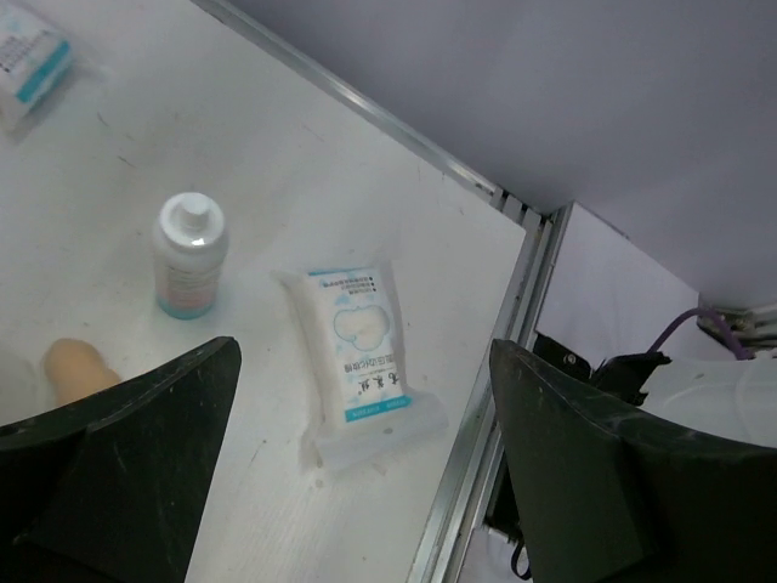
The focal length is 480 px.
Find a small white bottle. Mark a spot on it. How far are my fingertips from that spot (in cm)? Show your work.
Where the fingertips would meet: pixel (362, 349), depth: about 14.9 cm
Small white bottle: pixel (190, 230), depth: about 25.7 cm
Forward = object depth - fingertip depth = 25.7 - 14.9 = 10.8 cm
Right of the fingertips: about -9.7 cm
Down from the fingertips: about -5.2 cm
Total distance = sqrt(forward^2 + right^2 + down^2) = sqrt(10.8^2 + (-9.7)^2 + (-5.2)^2) = 15.4 cm
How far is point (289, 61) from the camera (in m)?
0.501
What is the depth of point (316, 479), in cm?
37.8
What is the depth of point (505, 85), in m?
0.485
